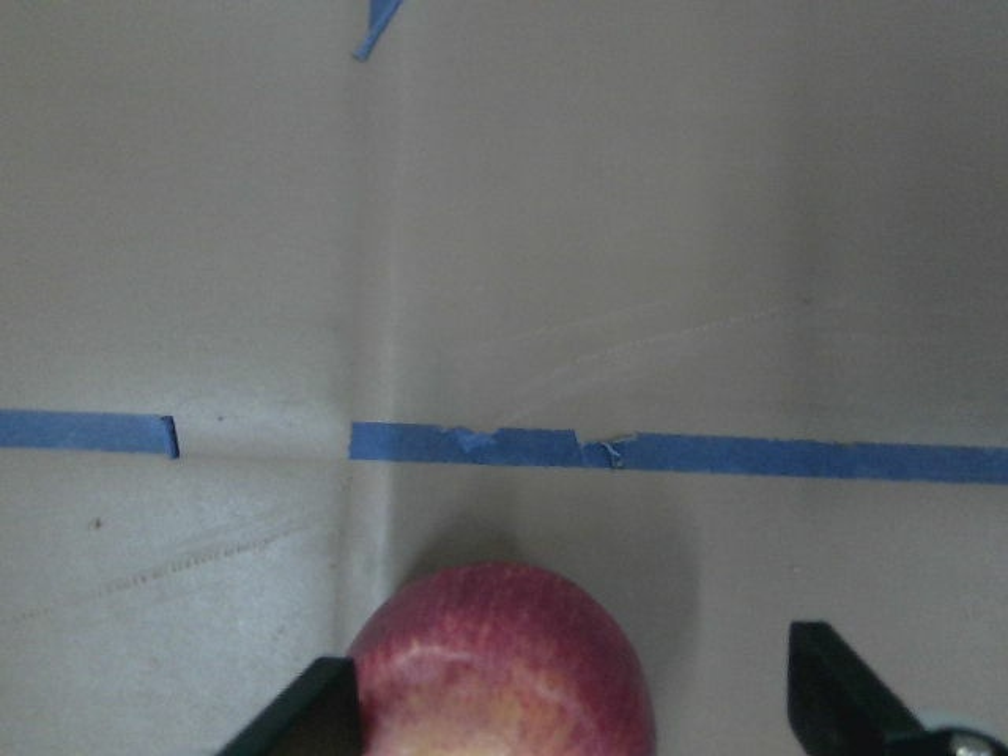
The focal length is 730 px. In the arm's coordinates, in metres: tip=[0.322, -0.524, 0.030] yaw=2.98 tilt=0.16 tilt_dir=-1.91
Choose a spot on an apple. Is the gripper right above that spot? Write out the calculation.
Apple: pixel (492, 657)
Spot straight below the gripper: (561, 641)
Gap right in the picture ≈ -0.015 m
Gap up in the picture ≈ 0.001 m
Picture right, in the arm's axes = (cos(yaw), sin(yaw)) = (cos(2.98), sin(2.98)) = (-0.987, 0.161)
Picture up, in the arm's axes = (-sin(yaw), cos(yaw)) = (-0.161, -0.987)
Move = gap right × picture right + gap up × picture up = -0.015 × (-0.987, 0.161) + 0.001 × (-0.161, -0.987) = (0.015, -0.003) m
New position = tip + move = (0.322, -0.524) + (0.015, -0.003) = (0.337, -0.527) m
Length of the move = √(0.015² + (-0.003)²) = 0.015 m
Lined up (within 0.02 m)? 0.015 < 0.02, so yes
